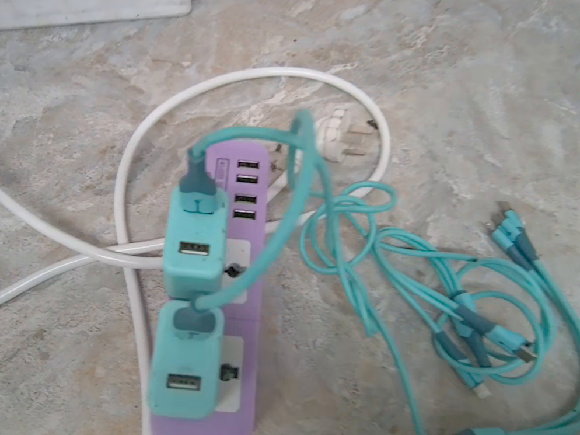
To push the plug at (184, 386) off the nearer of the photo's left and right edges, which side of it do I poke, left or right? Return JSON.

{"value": "right"}

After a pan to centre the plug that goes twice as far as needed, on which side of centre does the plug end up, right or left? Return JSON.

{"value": "right"}

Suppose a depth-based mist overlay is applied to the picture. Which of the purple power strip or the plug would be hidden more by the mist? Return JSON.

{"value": "the purple power strip"}

